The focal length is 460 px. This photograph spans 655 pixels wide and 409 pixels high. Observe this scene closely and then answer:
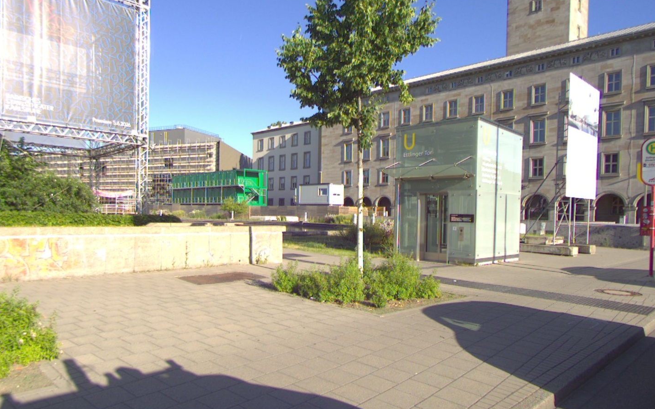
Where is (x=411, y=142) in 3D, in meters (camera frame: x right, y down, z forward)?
(2.71, -1.92, 15.34)

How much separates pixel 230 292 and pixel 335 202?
2223 inches

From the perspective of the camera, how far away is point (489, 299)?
26.6ft

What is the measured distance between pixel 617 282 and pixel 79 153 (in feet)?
63.2

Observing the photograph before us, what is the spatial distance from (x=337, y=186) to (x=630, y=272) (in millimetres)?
51855

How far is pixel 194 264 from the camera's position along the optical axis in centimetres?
1008

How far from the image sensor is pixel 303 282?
778 cm

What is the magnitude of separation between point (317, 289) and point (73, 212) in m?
9.82

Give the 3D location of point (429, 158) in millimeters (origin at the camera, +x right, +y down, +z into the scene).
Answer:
(3146, -1376, 14703)

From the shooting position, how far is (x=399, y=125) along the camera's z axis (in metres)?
15.6

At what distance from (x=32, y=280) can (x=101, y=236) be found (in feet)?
4.81

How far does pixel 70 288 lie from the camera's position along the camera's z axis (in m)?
6.98

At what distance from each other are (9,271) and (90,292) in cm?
191

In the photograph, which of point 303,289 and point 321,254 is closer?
point 303,289

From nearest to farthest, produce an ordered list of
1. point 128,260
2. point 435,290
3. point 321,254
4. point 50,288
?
1. point 50,288
2. point 435,290
3. point 128,260
4. point 321,254

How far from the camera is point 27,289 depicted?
6.67 metres

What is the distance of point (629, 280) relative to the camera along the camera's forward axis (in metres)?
11.1

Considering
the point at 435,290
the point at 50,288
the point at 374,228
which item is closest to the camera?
the point at 50,288

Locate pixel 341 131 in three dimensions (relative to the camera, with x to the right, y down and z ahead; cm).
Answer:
(206, -1157, 7649)

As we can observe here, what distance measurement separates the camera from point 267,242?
11720mm

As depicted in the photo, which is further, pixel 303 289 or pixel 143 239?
pixel 143 239

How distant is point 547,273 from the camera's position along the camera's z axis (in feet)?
39.5

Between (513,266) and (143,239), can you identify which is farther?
(513,266)
